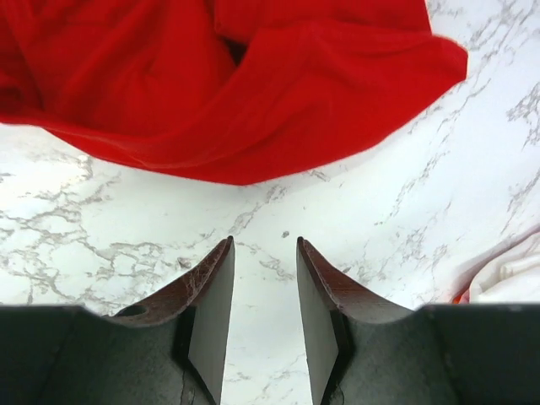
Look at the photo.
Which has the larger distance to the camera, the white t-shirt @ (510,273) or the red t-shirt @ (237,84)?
white t-shirt
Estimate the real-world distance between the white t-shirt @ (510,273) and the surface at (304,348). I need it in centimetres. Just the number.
24.4
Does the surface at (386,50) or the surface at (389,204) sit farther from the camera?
surface at (389,204)
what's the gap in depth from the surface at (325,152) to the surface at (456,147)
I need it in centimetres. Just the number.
9.9
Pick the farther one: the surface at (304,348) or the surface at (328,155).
surface at (304,348)
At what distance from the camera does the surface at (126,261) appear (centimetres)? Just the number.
23.1
